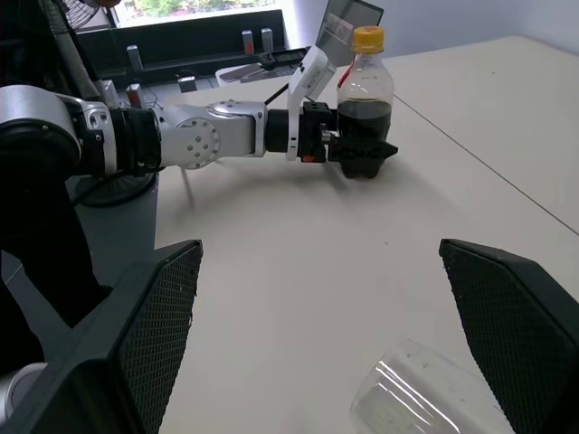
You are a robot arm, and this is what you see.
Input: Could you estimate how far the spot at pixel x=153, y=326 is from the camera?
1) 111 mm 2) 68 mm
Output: 2) 68 mm
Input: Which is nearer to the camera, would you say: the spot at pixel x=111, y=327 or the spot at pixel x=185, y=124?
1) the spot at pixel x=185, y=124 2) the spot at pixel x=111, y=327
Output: 2) the spot at pixel x=111, y=327
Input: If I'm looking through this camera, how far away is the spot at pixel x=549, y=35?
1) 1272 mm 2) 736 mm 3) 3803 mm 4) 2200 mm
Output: 2) 736 mm
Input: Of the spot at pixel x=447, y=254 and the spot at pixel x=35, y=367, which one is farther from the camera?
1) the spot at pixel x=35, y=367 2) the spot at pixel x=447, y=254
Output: 1) the spot at pixel x=35, y=367
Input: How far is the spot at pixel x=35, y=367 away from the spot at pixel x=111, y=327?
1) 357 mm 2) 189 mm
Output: 1) 357 mm
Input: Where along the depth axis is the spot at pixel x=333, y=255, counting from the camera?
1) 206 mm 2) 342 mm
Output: 2) 342 mm
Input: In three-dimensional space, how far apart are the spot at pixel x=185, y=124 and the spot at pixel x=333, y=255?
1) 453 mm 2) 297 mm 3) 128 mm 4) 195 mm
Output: 4) 195 mm
